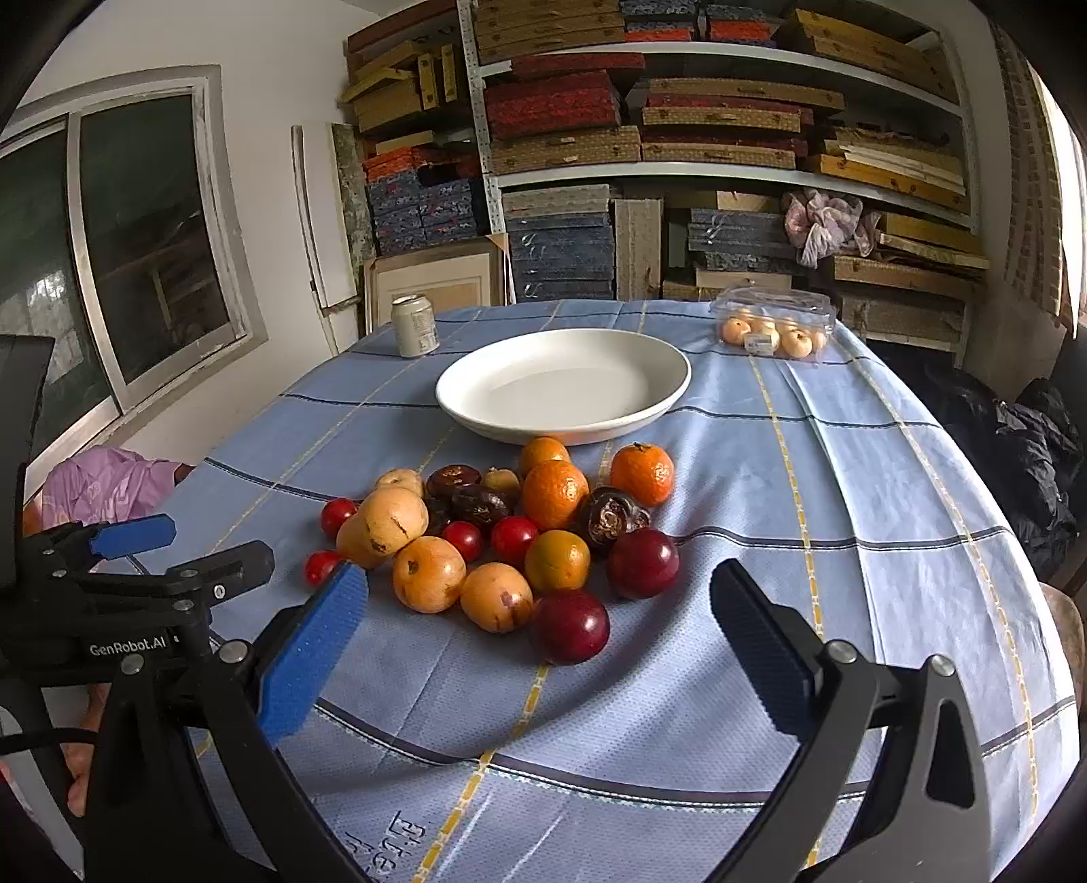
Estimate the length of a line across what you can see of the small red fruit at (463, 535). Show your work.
Real span: about 2.6 cm
Opposite edges: (451, 523), (480, 553)
Span in pixels = sqrt((480 - 451)^2 + (553 - 523)^2) = 42 px
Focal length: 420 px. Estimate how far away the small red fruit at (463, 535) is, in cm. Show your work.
Distance from the camera = focal length * real span / span in pixels = 420 * 2.6 / 42 = 26.0 cm
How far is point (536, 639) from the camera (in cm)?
18.8
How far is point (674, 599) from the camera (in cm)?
20.8
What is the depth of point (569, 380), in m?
0.460
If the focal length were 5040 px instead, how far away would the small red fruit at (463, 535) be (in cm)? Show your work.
Distance from the camera = focal length * real span / span in pixels = 5040 * 2.6 / 42 = 312.0 cm
